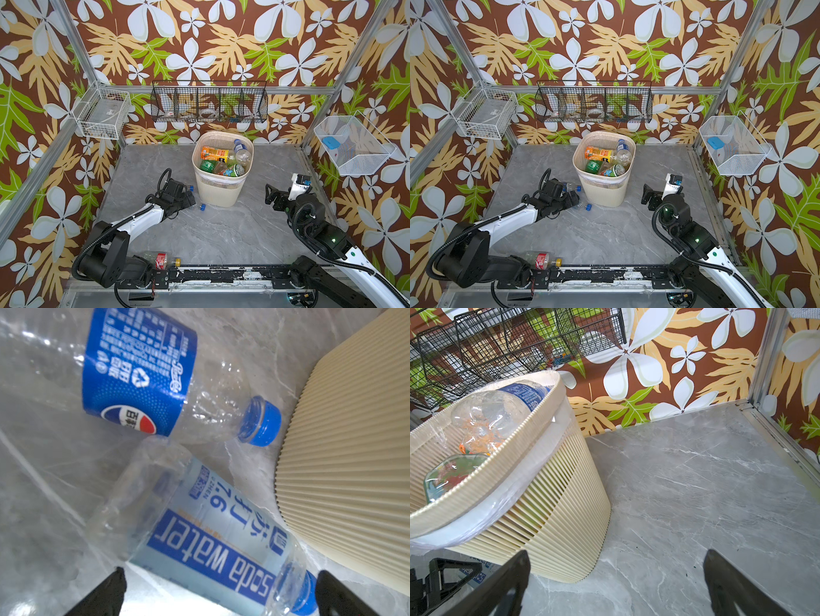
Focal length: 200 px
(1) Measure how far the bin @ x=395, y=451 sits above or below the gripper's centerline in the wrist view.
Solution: Roughly 5 centimetres up.
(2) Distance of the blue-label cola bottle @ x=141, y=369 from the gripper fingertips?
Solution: The gap is 10 centimetres.
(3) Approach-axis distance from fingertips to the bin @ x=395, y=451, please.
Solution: Something like 3 centimetres.
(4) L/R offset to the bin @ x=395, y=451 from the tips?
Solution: Around 9 centimetres right.
